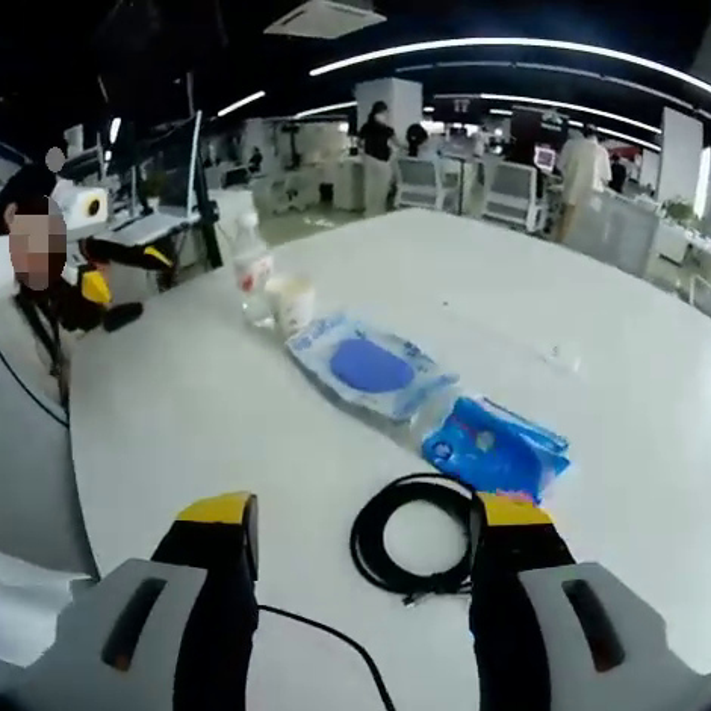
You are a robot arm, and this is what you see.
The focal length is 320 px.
the bottle located at x=253, y=265 vs the white strip located at x=259, y=94 nearer camera = The bottle.
the blue plastic packet located at x=484, y=445 z distance from camera = 11 in.
lens-to-cup located at x=289, y=294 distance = 16 in.
